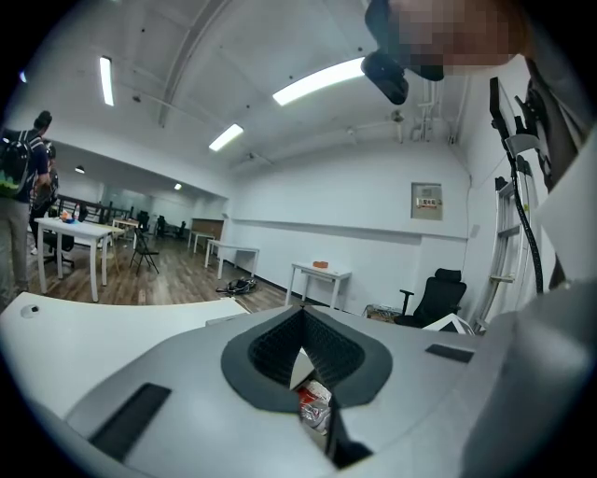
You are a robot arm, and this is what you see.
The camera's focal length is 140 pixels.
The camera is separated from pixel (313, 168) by nine feet.
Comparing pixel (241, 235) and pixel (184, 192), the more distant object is pixel (184, 192).
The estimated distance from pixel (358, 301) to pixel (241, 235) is eleven feet.
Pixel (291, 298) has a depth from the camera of eight feet.
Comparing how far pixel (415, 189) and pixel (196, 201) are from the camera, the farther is pixel (196, 201).
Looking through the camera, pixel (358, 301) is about seven feet away.
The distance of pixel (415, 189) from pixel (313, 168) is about six feet.
